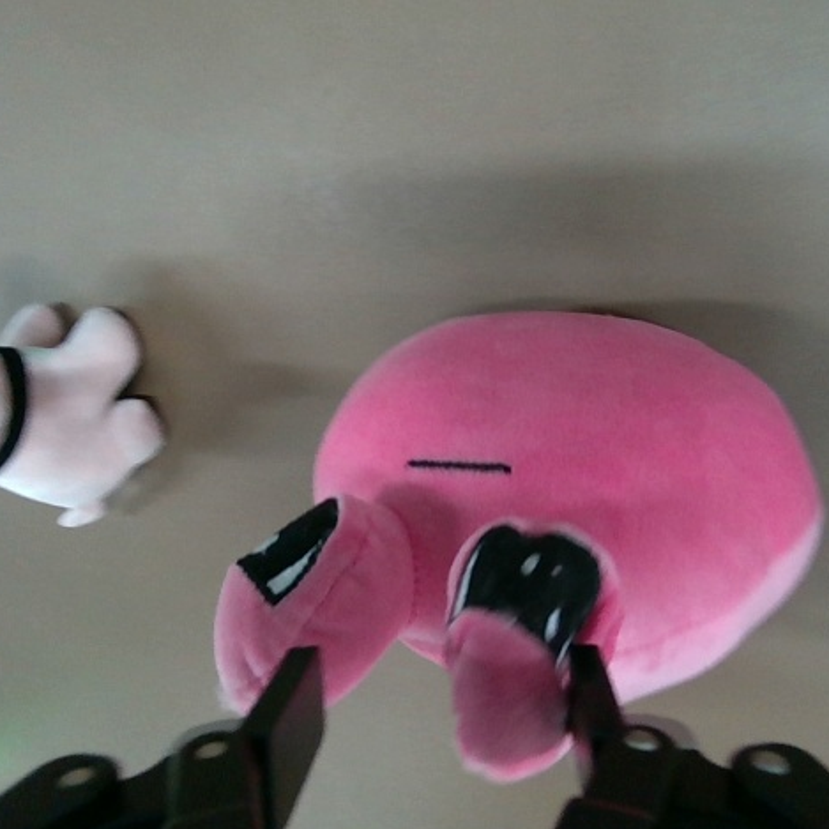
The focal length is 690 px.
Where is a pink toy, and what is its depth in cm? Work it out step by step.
Position in the image: (545, 481)
Opposite edges: (316, 481), (774, 607)
Span in the image = sqrt((774 - 316)**2 + (607 - 481)**2) = 475 px
Actual span ~ 15.1 cm
Distance from the camera = focal length * actual span / span in the image = 690 * 15.1 / 475 = 21.9 cm
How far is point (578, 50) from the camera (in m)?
0.27
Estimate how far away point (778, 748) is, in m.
0.11
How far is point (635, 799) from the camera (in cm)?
9.6
